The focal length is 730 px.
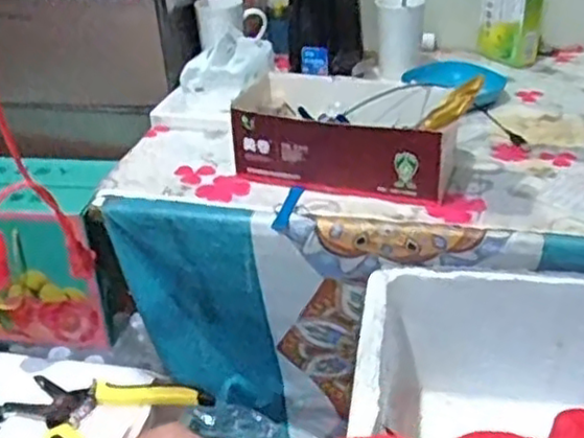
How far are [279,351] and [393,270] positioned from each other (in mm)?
224

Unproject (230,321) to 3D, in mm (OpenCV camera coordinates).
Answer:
(-77, 130, 925)

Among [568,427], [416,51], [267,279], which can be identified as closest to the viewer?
[568,427]

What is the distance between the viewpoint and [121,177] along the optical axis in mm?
895

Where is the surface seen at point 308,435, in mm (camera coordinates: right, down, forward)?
(24, 308, 1038)

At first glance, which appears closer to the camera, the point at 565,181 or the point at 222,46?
the point at 565,181

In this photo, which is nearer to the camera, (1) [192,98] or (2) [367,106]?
(2) [367,106]

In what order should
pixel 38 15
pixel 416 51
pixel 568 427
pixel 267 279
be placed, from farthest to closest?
1. pixel 416 51
2. pixel 38 15
3. pixel 267 279
4. pixel 568 427

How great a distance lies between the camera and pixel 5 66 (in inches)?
41.38

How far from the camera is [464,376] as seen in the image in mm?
879

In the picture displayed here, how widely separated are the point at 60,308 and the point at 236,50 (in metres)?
0.442

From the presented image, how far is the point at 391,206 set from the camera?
2.659ft

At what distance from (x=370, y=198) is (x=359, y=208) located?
0.056 ft

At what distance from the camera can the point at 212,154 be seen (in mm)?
946

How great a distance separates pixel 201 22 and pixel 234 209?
0.409 m

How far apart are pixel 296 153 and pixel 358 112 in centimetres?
9.4

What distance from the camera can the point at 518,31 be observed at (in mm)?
1134

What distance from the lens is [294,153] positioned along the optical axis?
830mm

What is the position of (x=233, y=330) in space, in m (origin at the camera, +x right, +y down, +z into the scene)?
(-0.074, 0.143, 0.934)

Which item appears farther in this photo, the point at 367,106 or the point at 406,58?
the point at 406,58

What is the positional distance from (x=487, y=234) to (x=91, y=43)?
590mm

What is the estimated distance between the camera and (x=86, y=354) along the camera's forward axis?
1098 millimetres

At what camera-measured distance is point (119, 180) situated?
888 millimetres
